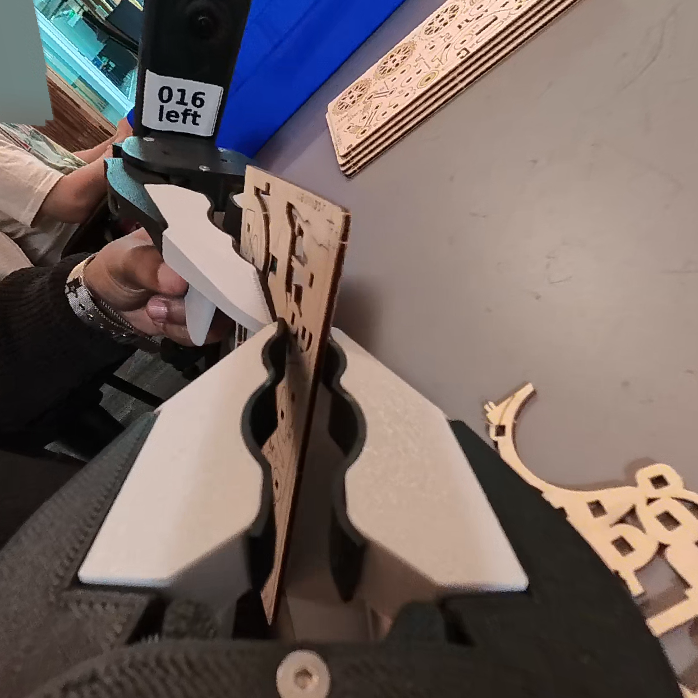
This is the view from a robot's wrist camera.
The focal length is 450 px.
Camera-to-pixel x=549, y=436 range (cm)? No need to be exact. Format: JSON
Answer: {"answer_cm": 15}
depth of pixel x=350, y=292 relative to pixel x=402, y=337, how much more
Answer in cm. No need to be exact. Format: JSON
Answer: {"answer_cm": 4}
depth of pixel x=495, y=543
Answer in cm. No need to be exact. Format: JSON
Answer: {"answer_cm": 7}
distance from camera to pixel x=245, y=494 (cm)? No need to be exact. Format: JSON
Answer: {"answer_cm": 7}
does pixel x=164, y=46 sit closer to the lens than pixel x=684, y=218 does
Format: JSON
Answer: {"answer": false}
